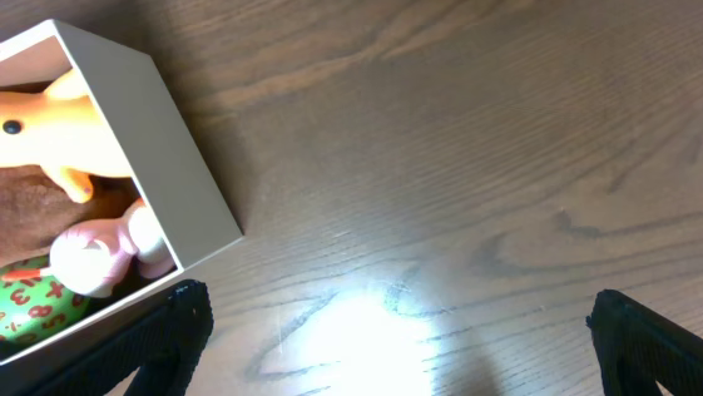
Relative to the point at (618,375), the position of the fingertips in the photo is higher.
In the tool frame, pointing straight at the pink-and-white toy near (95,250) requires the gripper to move down.
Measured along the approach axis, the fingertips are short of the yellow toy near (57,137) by 20.3 centimetres.
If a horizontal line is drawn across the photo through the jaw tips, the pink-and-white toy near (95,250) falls above it.
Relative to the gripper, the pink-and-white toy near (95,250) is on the left.
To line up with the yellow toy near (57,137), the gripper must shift left.
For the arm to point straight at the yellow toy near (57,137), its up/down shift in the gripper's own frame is 3.0 centimetres down.
